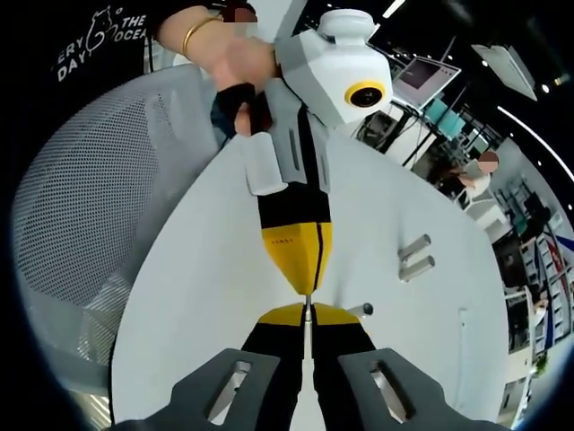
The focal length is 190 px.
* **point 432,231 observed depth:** 15.4 in
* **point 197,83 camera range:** 8.0 in
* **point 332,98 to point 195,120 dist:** 9.3 in
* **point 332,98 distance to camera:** 4.1 in
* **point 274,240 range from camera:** 3.8 in
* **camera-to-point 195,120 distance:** 9.2 in
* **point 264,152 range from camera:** 3.3 in
